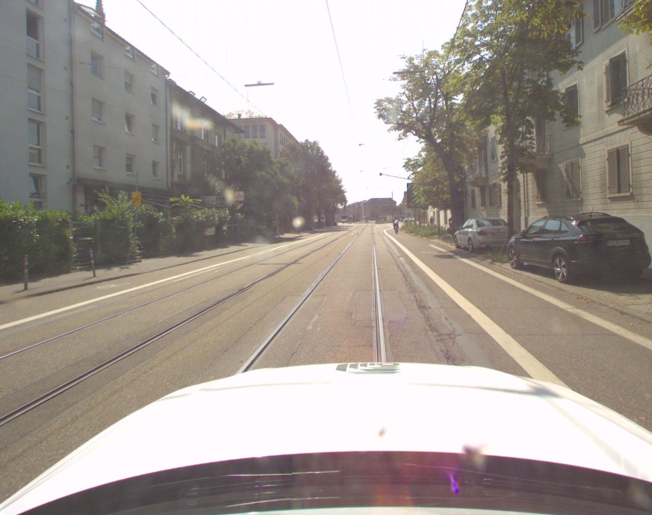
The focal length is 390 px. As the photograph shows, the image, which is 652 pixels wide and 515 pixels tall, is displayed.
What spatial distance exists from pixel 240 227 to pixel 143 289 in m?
25.6

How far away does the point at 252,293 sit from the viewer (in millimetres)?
8681

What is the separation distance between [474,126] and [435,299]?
32.8 feet

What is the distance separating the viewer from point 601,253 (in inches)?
295

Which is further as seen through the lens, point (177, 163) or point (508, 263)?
point (177, 163)

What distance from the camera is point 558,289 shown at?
7.90 m

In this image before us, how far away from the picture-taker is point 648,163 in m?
11.7

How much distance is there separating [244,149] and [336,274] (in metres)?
31.7

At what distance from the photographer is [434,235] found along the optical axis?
28.5m

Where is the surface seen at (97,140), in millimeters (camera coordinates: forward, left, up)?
(24775, 13943, 7224)

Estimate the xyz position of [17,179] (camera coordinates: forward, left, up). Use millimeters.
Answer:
(19630, 14489, 3760)

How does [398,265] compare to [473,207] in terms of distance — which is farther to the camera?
[473,207]

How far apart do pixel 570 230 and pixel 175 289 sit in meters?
9.16

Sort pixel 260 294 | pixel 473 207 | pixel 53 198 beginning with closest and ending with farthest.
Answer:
pixel 260 294
pixel 53 198
pixel 473 207

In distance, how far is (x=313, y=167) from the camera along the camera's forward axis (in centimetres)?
6456

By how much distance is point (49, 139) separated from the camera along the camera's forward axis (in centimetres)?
2123

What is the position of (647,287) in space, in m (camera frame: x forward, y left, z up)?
(7.07, -6.26, -0.60)

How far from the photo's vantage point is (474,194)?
3277cm

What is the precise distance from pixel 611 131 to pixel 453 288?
11.0 meters

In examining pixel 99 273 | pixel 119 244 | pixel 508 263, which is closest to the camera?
pixel 508 263

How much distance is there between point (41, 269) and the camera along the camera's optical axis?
45.8 ft

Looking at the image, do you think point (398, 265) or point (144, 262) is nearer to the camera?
point (398, 265)

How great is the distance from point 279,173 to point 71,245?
25.9 metres
